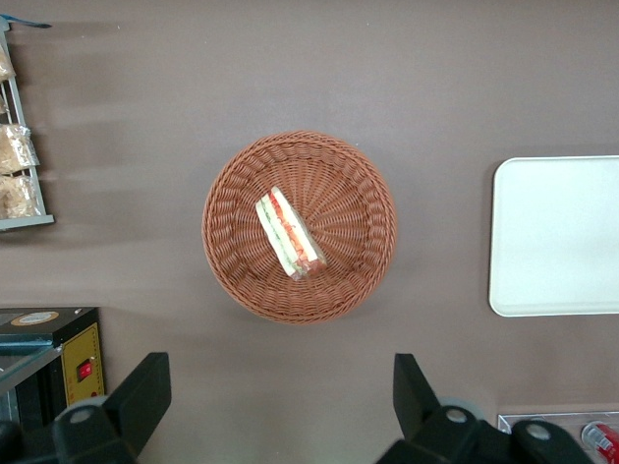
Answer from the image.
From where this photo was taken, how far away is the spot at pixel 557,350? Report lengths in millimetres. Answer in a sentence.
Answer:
The distance from the camera to the spot at pixel 557,350 is 656 mm.
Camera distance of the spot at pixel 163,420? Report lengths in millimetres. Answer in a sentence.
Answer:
Looking through the camera, the spot at pixel 163,420 is about 676 mm away.
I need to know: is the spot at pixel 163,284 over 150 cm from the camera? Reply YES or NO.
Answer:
NO
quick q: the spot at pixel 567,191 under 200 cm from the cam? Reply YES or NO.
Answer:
YES
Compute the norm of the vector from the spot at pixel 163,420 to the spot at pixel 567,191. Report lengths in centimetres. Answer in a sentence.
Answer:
The actual distance between the spot at pixel 163,420 and the spot at pixel 567,191 is close to 79.8 cm.
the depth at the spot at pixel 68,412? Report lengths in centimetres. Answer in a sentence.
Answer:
Measured from the camera, the spot at pixel 68,412 is 10.4 cm away.
